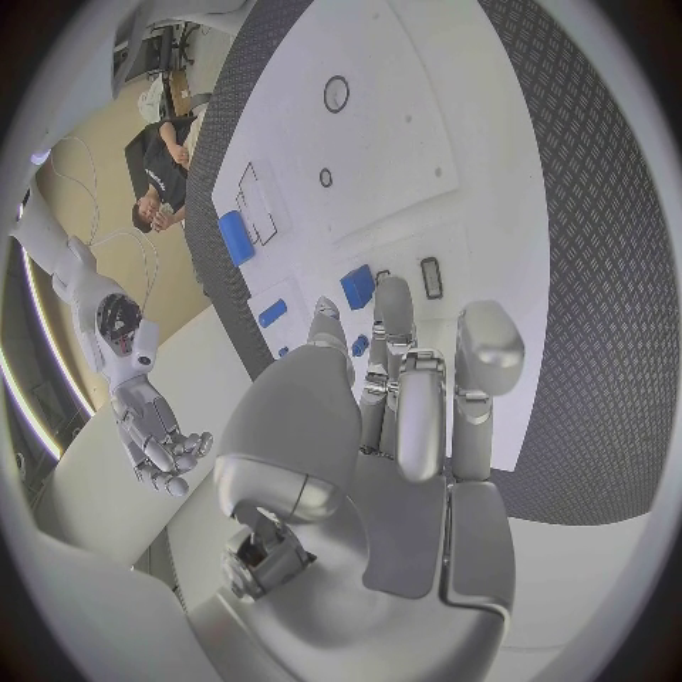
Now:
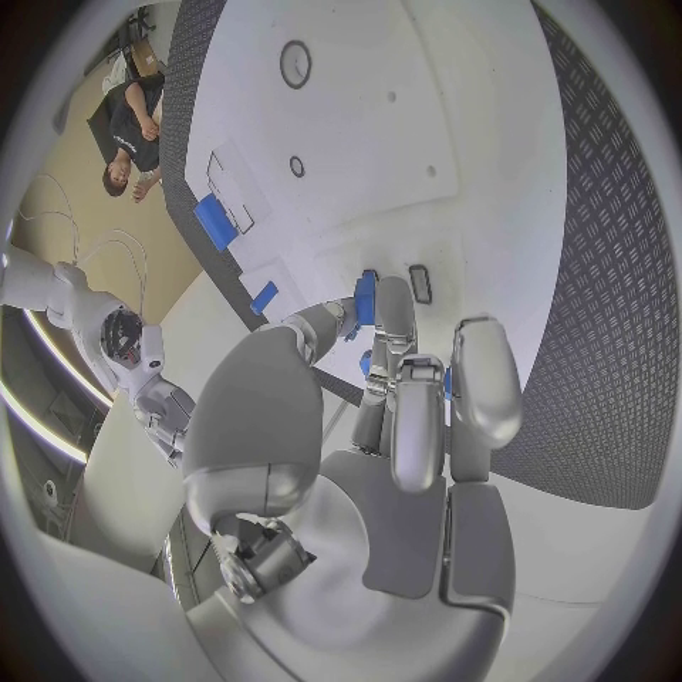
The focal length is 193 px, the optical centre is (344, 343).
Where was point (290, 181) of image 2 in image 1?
[318, 191]
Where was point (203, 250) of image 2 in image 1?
[214, 277]
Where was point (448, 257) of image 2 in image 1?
[454, 248]
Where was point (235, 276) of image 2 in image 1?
[242, 301]
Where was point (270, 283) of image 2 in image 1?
[280, 301]
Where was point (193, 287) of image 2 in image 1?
[195, 322]
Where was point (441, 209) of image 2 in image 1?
[446, 204]
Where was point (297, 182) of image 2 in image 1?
[324, 192]
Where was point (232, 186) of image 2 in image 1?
[261, 195]
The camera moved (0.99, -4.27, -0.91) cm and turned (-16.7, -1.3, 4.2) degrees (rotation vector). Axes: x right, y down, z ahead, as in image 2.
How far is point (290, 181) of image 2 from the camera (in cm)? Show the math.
Match in image 1: (318, 191)
Lens distortion: too large to triangulate
Depth ≈ 11.7 cm
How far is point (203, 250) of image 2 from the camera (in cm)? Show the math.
Match in image 1: (214, 277)
Lens distortion: too large to triangulate
Depth ≈ 37.5 cm
